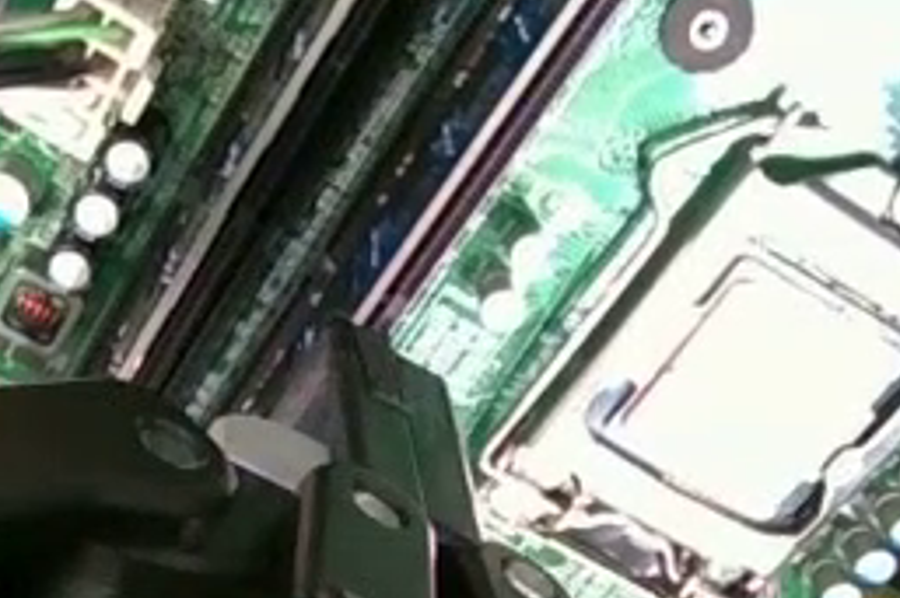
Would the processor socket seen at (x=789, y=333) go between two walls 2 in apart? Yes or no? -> no
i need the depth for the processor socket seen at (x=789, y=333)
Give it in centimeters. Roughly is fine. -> 20 cm
